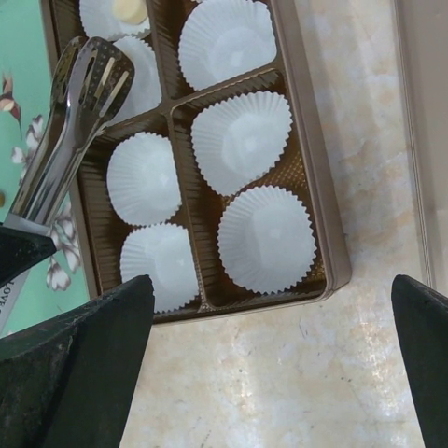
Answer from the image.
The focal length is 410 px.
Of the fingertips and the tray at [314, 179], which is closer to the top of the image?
the tray at [314, 179]

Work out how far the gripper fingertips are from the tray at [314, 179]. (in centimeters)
12.7

